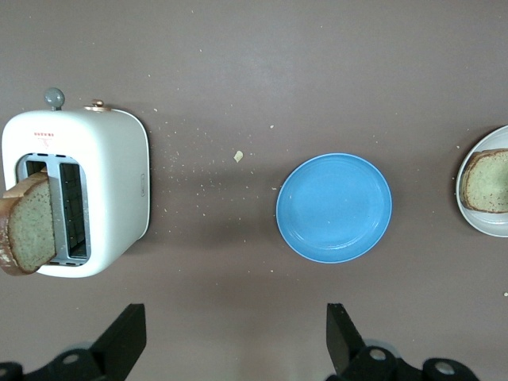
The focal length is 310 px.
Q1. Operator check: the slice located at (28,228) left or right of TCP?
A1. left

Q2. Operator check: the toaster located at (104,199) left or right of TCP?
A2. left

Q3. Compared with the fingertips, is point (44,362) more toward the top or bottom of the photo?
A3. bottom

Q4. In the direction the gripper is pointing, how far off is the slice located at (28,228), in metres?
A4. 0.19 m

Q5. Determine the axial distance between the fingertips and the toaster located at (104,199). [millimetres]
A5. 231 mm

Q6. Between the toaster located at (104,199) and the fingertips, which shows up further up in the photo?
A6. the toaster located at (104,199)

